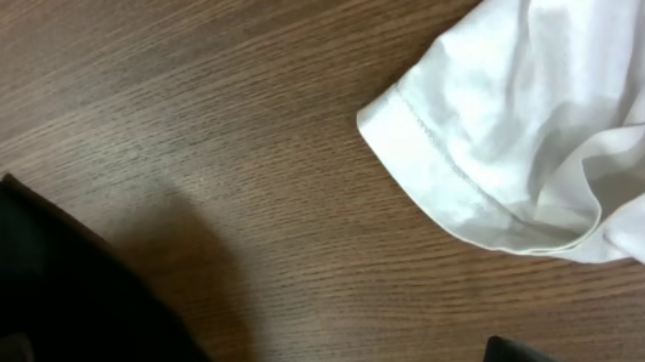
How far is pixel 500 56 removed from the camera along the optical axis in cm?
18.3

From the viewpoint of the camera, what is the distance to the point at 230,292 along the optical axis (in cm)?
24.1

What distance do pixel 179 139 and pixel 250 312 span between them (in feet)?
0.319

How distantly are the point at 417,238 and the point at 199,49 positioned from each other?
133mm

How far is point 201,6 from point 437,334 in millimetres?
187

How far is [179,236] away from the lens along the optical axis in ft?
0.790

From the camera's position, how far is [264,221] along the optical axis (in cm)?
22.8

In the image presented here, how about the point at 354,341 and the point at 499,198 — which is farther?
the point at 354,341

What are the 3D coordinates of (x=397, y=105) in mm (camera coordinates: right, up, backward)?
(29, 30, -190)

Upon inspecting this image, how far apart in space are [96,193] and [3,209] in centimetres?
6.2

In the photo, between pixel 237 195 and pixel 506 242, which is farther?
pixel 237 195

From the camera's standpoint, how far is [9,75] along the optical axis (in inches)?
9.64

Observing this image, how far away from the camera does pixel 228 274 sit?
0.239 m

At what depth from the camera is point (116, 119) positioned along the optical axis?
0.235 metres

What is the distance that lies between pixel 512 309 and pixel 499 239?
3.9cm

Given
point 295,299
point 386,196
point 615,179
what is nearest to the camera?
point 615,179

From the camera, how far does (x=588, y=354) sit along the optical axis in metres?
0.206

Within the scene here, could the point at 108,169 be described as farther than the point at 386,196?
Yes

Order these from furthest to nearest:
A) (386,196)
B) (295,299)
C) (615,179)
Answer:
(295,299) > (386,196) > (615,179)

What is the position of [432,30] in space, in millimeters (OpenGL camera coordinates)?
(43, 60, -193)

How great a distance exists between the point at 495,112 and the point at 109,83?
0.184 meters

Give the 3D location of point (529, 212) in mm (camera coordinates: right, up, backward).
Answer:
(81, -13, -194)

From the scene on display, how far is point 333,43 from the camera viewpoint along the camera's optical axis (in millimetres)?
203
